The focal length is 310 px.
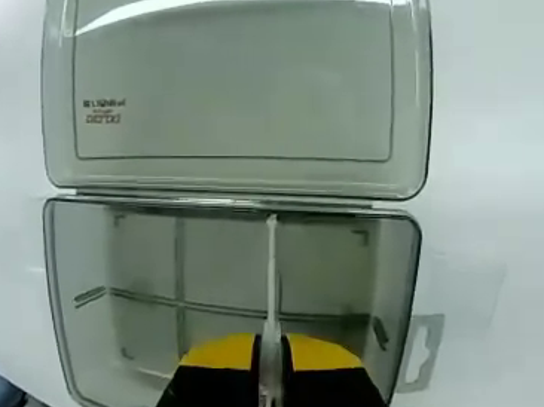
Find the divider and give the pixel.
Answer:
[272, 279]

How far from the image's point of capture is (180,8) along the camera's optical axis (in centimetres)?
10.4

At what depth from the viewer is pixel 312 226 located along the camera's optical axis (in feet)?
0.496

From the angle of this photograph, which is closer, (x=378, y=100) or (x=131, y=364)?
(x=378, y=100)

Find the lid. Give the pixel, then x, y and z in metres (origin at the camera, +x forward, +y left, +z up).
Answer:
(235, 46), at (0.109, 0.014, 0.060)

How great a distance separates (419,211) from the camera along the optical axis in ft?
0.482

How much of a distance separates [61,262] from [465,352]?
9.01 inches

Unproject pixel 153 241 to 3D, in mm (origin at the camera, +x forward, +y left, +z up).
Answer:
(163, 65, -21)

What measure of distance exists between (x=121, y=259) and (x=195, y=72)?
0.116 metres

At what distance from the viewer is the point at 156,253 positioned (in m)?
0.163

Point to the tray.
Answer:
(133, 296)

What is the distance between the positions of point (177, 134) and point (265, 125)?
0.037 metres

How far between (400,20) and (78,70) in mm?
140

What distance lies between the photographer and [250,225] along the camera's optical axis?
156 mm

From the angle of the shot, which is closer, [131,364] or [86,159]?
[86,159]

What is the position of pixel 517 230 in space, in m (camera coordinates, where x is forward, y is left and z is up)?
(0.139, -0.142, -0.017)

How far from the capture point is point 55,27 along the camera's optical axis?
4.17 inches

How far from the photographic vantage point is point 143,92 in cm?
11.8

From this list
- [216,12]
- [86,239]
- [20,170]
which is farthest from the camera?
[20,170]

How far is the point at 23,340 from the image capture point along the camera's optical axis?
7.33 inches
